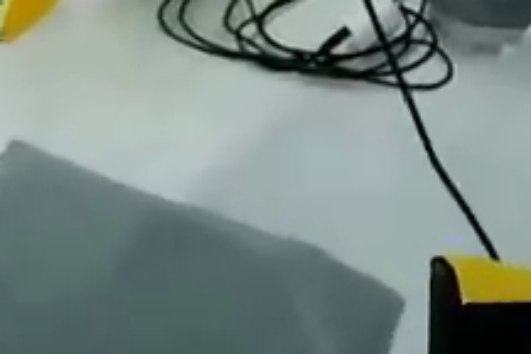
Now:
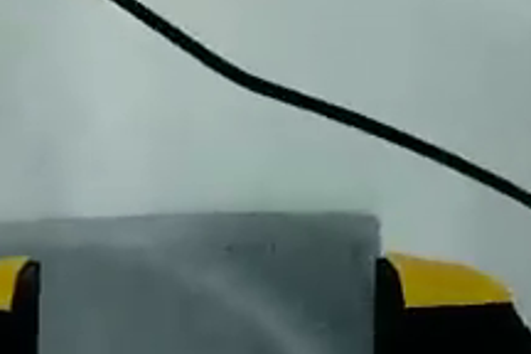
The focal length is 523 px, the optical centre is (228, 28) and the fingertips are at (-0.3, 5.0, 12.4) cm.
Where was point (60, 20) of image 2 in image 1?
[281, 119]
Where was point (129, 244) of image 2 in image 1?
[254, 246]
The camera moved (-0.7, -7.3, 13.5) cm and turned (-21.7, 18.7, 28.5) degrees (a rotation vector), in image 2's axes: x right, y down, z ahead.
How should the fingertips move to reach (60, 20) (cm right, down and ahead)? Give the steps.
Same point in image 1: (281, 119)
Lens distortion: small
With the camera's turn undone = (281, 119) rotated by (21.7, -18.7, -28.5) degrees = (101, -69)
Parallax in y = -69 - 20 = -89 px
Pixels from centre = -69 - 28 = -97 px
Depth = (focal length * move down - pixels from centre * move ahead) / parallax = (523 * (-7.3) - (-97) * 13.5) / (-89) = (-3817.9 - (-1309.5)) / (-89) = -2508.4 / (-89) = 28.2 cm
Right of the camera: about -9.4 cm
Down from the camera: about -0.4 cm
Offset = (right, down, depth) - fingertips = (-9.4, -0.4, 28.2) - (-0.3, 5.0, 12.4) = (-9.1, -5.4, 15.8) cm
Between the fingers? no
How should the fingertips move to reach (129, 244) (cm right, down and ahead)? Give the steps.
Same point in image 1: (254, 246)
Lens distortion: noticeable, but triangulation still works here
With the camera's turn undone = (254, 246) rotated by (21.7, -18.7, -28.5) degrees = (138, 49)
Parallax in y = 49 - 244 = -195 px
Pixels from centre = 49 - 28 = 21 px
Depth = (focal length * move down - pixels from centre * move ahead) / parallax = (523 * (-7.3) - 21 * 13.5) / (-195) = (-3817.9 - 283.5) / (-195) = -4101.4 / (-195) = 21.0 cm
Right of the camera: about -4.3 cm
Down from the camera: about 9.4 cm
Offset = (right, down, depth) - fingertips = (-4.3, 9.4, 21.0) - (-0.3, 5.0, 12.4) = (-4.0, 4.4, 8.6) cm
Between the fingers? no
